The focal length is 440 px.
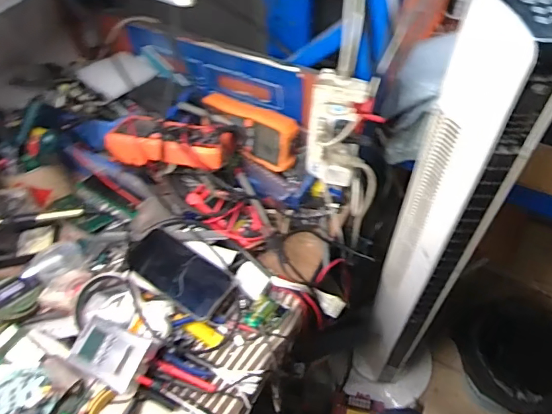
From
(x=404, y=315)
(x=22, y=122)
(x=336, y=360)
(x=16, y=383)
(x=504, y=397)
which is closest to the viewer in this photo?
(x=16, y=383)

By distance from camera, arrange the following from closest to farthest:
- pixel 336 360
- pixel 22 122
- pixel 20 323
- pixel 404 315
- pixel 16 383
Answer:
pixel 16 383 → pixel 20 323 → pixel 22 122 → pixel 404 315 → pixel 336 360

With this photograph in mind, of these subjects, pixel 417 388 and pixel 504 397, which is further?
pixel 417 388

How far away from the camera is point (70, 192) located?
2.508 ft

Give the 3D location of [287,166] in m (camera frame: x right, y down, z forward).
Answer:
(0.019, -0.067, 0.740)

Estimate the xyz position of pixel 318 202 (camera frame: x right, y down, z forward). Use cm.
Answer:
(7.1, -0.7, 74.3)

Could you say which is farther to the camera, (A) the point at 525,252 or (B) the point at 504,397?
(A) the point at 525,252

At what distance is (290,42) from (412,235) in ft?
1.253

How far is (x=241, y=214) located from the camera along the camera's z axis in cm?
69.5

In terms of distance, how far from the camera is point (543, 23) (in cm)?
41.3

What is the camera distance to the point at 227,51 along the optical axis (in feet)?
2.309

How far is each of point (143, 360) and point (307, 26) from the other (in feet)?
1.860

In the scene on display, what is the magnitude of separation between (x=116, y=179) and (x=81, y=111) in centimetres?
14.6

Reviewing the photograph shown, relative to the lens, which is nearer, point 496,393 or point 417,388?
point 496,393

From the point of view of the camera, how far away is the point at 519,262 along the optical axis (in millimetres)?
1414

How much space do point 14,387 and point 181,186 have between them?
13.63 inches

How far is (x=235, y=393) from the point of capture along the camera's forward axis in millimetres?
576

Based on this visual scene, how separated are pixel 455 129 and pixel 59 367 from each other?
0.577 meters

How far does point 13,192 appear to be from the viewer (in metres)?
0.679

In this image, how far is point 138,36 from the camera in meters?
0.786

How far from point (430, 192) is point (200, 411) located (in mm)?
433

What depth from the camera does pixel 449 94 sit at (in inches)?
21.68

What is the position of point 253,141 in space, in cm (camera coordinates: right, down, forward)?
(-3.8, -10.8, 73.8)
